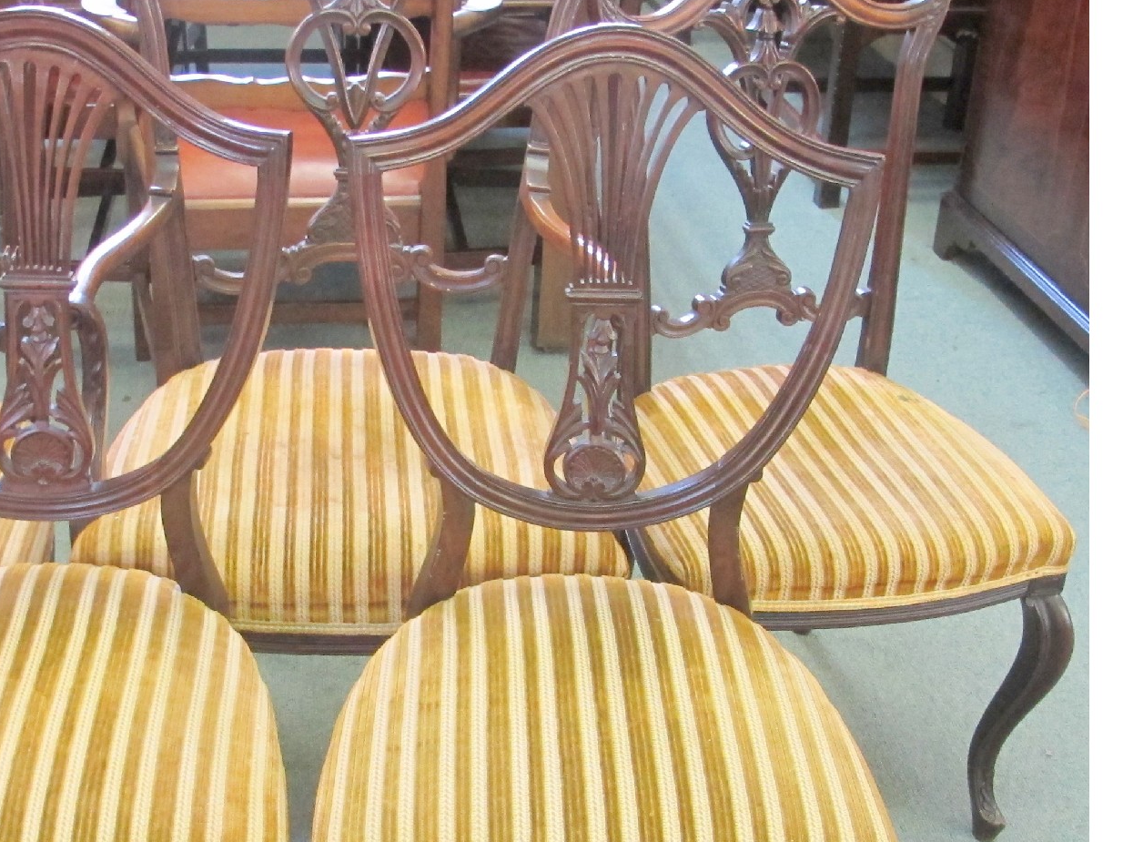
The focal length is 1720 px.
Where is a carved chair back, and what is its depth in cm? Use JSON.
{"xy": [36, 269], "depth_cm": 151.5}
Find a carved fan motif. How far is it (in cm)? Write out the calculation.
Pixel: (45, 271)
Endpoints: (38, 58), (53, 483)
Size in the image = sqrt((53 - 38)**2 + (483 - 58)**2) = 425 px
True size ~ 37.4 cm
Depth = focal length * true size / size in the image = 1720 * 37.4 / 425 = 151.4 cm
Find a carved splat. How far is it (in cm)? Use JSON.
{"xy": [357, 25], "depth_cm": 184.8}
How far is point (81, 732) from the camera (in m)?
1.457
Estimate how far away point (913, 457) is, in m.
1.821
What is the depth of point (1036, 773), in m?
2.065
